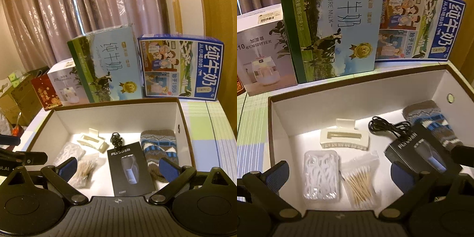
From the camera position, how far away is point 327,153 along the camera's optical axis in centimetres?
28.3

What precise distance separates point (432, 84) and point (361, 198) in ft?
0.87

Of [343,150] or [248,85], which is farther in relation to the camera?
[248,85]

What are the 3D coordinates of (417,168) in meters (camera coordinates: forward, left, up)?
(0.258, -0.099, -0.079)

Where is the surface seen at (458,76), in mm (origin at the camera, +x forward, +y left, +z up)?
(289, -202, 80)

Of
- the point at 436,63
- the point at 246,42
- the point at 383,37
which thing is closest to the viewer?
the point at 246,42

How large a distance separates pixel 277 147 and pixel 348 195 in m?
0.13

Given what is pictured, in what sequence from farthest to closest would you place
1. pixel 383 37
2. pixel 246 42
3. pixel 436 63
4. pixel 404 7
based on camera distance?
pixel 436 63
pixel 383 37
pixel 404 7
pixel 246 42

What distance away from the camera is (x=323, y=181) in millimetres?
256

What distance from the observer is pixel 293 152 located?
0.31 metres

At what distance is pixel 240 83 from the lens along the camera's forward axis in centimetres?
36.6

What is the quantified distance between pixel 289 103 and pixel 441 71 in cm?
29.4

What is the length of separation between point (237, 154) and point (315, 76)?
0.26 m

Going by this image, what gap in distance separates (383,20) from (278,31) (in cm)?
24.9

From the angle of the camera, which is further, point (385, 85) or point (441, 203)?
point (385, 85)

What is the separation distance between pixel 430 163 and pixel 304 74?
0.33 m

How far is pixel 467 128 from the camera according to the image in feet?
0.98

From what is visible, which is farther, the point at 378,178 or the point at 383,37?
the point at 383,37

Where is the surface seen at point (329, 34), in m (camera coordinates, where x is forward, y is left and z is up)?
(0.331, 0.051, 0.175)

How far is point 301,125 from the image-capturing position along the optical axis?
30.9 cm

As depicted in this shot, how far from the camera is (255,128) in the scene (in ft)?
1.10

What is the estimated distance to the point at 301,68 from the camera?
1.240ft

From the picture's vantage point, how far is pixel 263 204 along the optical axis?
2.40 inches
